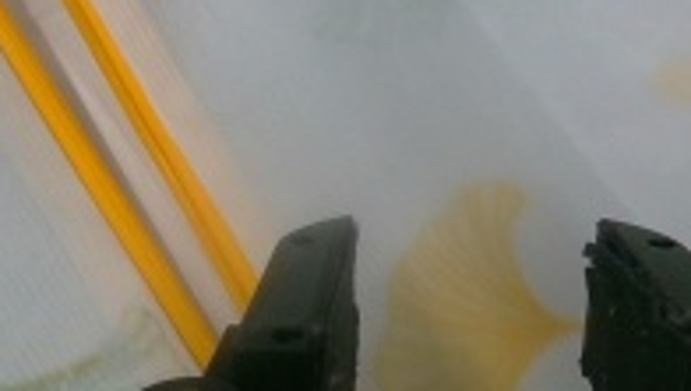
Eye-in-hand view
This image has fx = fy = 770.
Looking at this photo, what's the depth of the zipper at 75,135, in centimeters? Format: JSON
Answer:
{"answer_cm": 15.9}
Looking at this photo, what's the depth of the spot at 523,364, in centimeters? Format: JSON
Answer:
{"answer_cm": 13.8}
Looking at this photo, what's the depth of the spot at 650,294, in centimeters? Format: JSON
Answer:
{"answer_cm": 8.3}
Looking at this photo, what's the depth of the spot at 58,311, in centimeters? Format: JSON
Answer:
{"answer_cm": 14.4}
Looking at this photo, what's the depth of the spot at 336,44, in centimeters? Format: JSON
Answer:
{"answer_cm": 16.7}
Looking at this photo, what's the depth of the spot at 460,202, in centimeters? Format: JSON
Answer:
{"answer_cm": 15.2}
